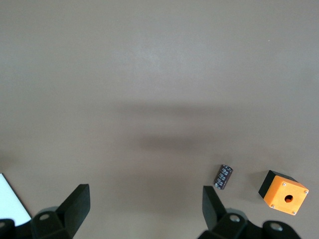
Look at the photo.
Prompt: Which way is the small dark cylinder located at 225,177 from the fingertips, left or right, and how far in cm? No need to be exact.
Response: right by 18 cm

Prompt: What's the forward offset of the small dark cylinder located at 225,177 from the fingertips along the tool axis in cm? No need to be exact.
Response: approximately 33 cm

